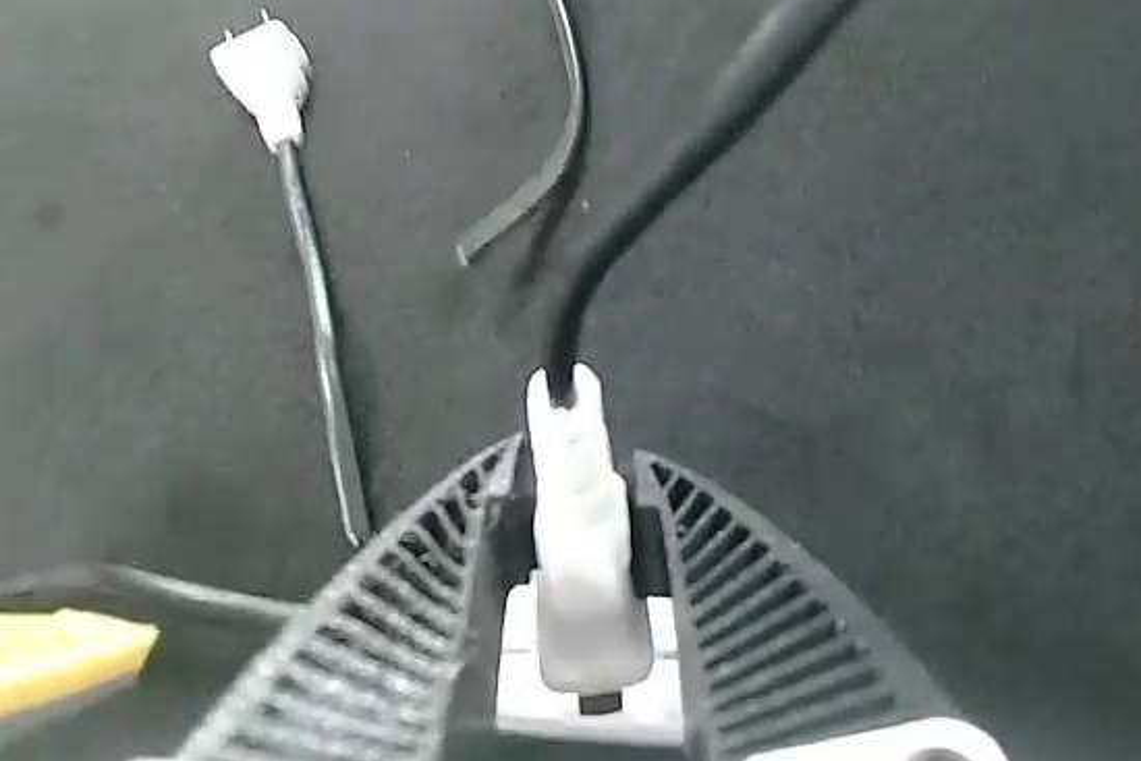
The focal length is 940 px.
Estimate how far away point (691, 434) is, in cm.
17.7
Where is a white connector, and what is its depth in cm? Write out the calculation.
Position in the image: (264, 69)
Edge pixels: (241, 103), (307, 56)
Size in the image = sqrt((307 - 241)^2 + (103 - 56)^2) = 81 px
Actual size: about 2.3 cm
Distance from the camera = focal length * actual size / size in the image = 940 * 2.3 / 81 = 26.7 cm
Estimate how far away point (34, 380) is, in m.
0.233
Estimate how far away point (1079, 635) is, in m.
0.142
